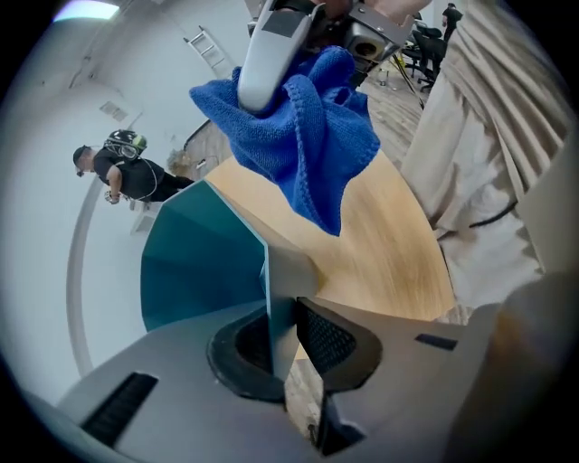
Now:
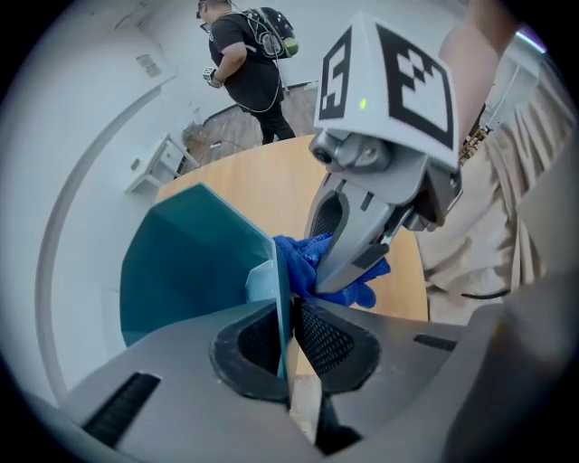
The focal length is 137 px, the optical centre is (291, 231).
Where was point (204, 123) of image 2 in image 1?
[184, 147]
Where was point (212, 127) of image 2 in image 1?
[192, 149]
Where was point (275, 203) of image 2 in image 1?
[266, 197]
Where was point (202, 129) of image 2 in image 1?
[184, 154]
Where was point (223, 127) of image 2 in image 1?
[204, 145]
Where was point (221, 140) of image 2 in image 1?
[205, 158]
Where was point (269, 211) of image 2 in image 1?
[262, 207]
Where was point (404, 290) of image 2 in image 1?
[414, 246]
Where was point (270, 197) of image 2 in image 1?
[260, 194]
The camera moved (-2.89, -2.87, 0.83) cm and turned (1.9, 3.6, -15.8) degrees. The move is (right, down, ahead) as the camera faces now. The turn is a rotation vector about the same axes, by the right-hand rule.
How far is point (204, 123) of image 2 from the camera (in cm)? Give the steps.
Match in image 1: (184, 147)
Lens distortion: too large to triangulate
Depth: about 262.2 cm
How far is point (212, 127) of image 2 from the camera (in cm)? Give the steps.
Match in image 1: (192, 149)
Lens distortion: too large to triangulate
Depth: about 247.1 cm
